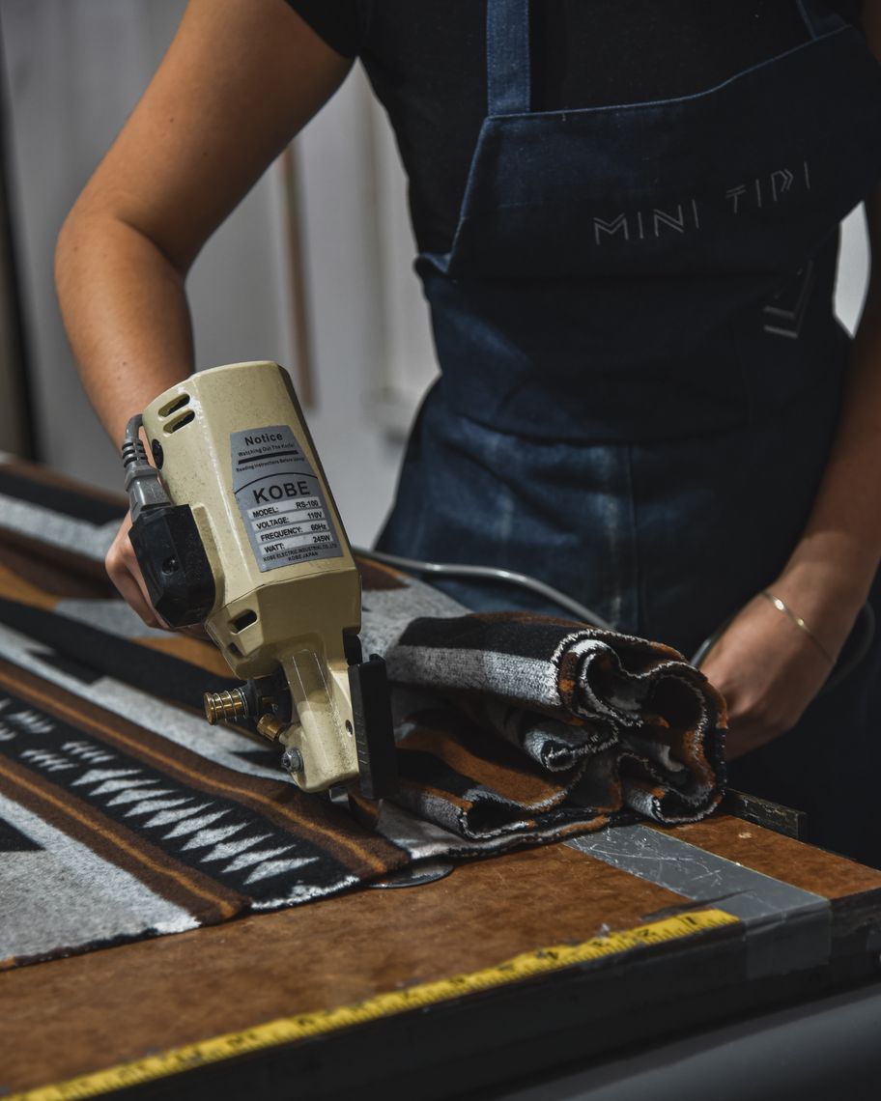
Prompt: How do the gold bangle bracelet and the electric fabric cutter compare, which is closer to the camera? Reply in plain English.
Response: Weighing the gold bangle bracelet against the electric fabric cutter for camera distance, the nearer is the electric fabric cutter.

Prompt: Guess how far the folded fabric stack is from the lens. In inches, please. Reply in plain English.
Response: Measured from the camera, the folded fabric stack is 41.9 inches away.

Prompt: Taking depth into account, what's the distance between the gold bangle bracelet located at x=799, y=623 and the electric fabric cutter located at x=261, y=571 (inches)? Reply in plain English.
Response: The segment joining the gold bangle bracelet located at x=799, y=623 and the electric fabric cutter located at x=261, y=571 has a length of 14.6 inches.

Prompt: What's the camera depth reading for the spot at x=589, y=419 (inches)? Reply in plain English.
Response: The spot at x=589, y=419 has a depth from the camera of 47.6 inches.

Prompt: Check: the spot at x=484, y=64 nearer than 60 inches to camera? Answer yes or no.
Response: Yes.

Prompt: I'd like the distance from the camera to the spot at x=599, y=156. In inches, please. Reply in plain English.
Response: From where the picture was taken, the spot at x=599, y=156 is about 44.8 inches away.

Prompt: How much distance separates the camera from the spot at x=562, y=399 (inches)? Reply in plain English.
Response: From the lens, the spot at x=562, y=399 is about 47.7 inches away.

